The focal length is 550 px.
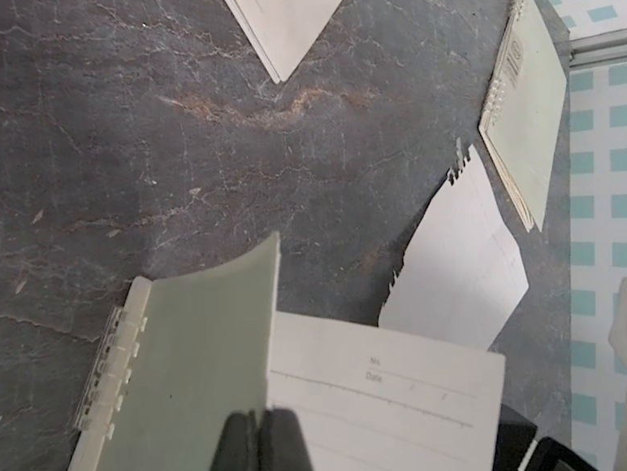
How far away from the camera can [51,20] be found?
20.0 centimetres

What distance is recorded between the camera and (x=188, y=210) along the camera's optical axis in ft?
0.85

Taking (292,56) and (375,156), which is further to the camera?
(375,156)

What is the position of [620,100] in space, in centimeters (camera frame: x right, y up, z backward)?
(42.3, 18.3, -79.8)

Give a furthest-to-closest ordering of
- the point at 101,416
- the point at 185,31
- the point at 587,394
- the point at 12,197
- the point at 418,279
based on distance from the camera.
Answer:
the point at 587,394 → the point at 418,279 → the point at 185,31 → the point at 101,416 → the point at 12,197

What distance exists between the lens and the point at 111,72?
0.22m

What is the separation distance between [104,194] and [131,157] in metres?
0.02

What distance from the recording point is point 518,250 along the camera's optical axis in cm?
58.0

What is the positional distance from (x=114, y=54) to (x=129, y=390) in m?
0.13

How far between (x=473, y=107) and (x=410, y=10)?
127mm

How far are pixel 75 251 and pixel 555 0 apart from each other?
28.92 inches

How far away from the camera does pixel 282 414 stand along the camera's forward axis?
96 millimetres

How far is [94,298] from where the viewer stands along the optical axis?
0.22 metres

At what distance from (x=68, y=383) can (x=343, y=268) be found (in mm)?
185

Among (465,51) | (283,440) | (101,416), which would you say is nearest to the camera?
(283,440)

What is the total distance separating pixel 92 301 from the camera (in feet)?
0.72

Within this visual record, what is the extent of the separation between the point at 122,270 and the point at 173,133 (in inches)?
2.50

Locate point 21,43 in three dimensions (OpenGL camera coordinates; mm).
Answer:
(-113, 69, -191)

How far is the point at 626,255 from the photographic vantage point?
2.493 ft

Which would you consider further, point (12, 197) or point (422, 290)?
point (422, 290)

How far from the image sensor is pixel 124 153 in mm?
229

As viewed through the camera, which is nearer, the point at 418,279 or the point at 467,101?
the point at 418,279

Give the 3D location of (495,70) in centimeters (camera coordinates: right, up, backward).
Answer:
(17.8, 15.7, -55.0)
